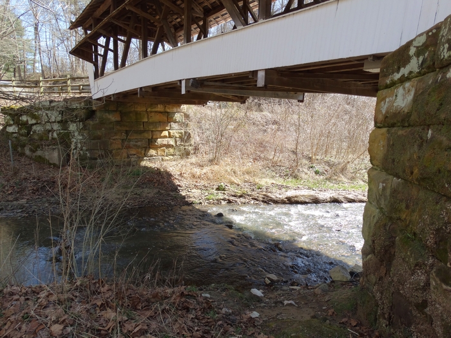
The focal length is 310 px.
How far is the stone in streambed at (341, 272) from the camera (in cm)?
471.5
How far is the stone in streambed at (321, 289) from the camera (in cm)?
402.7
